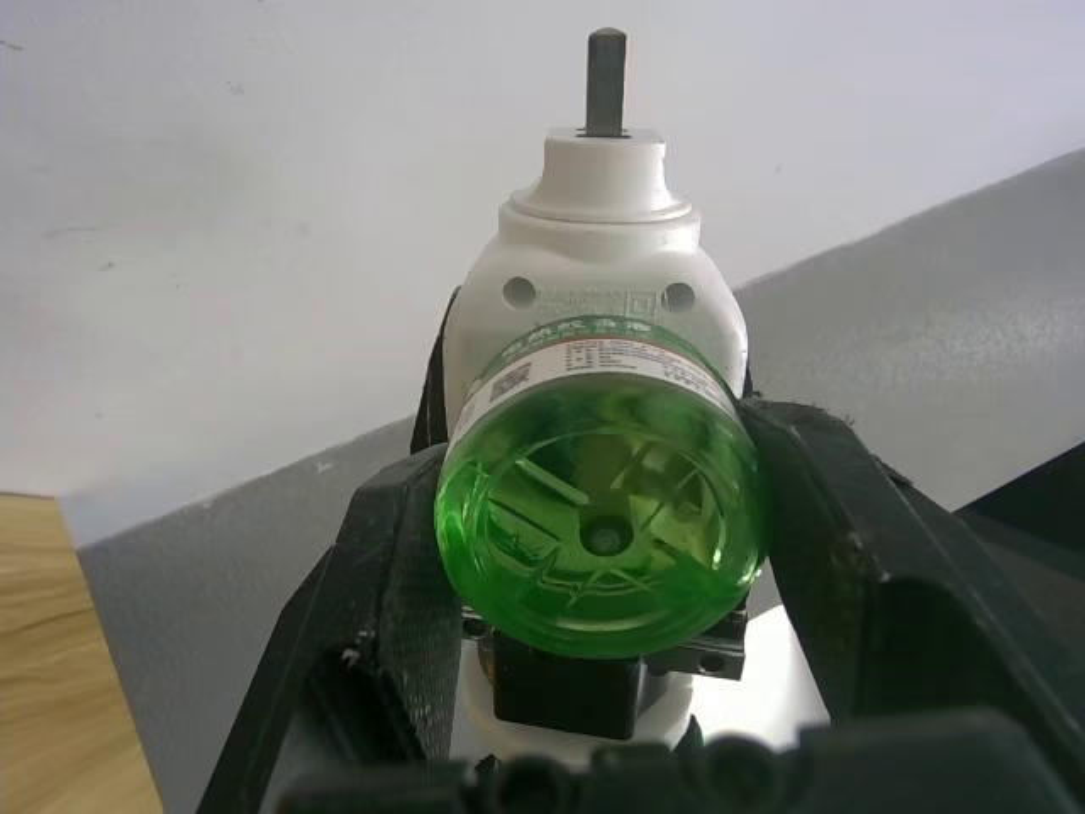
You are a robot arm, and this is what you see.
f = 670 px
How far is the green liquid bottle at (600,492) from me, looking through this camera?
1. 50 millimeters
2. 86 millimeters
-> 2
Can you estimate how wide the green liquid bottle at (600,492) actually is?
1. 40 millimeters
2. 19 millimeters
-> 1
